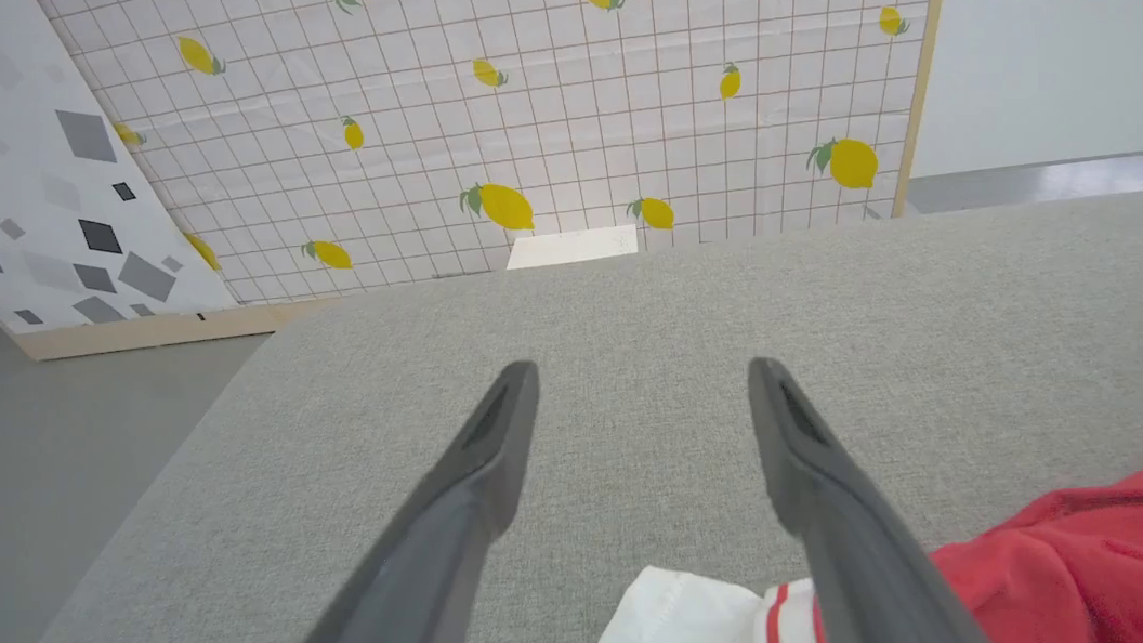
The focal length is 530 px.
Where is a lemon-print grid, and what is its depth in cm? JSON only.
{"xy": [537, 131], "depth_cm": 83.0}
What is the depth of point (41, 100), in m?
0.762
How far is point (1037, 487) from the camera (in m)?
0.211
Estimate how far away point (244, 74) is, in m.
0.762
